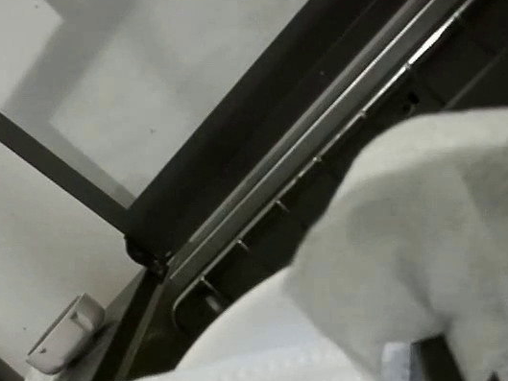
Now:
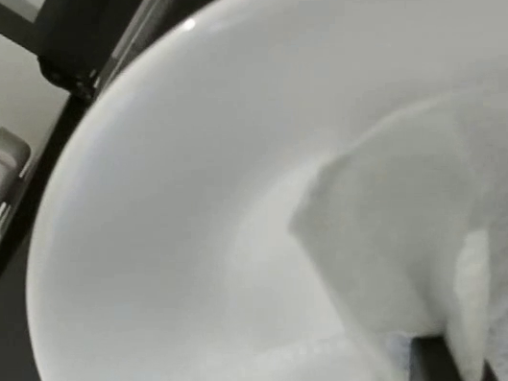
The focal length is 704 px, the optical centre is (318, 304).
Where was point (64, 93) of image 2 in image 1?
[142, 268]
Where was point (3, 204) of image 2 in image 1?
[73, 362]
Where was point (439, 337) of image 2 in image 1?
moved
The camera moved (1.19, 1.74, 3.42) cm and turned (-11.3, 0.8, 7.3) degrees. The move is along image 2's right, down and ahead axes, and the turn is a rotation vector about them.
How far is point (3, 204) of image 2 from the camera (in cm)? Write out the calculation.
In image 1: (73, 362)
Lens distortion: small
Without the rotation = (73, 362) rotated by (11.3, -0.8, -7.3) degrees = (63, 255)
Disparity in x = 63 - 3 = 60 px
Pixels from centre = 63 - 318 = -255 px
Depth = (focal length * move right - pixels from centre * move ahead) / disparity = (704 * 1.19 - (-255) * 3.42) / 60 = (837.76 - (-872.1)) / 60 = 1709.86 / 60 = 28.5 cm
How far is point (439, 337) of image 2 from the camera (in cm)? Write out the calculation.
In image 1: it moved, so can't triangulate
Depth ~ 16.4 cm
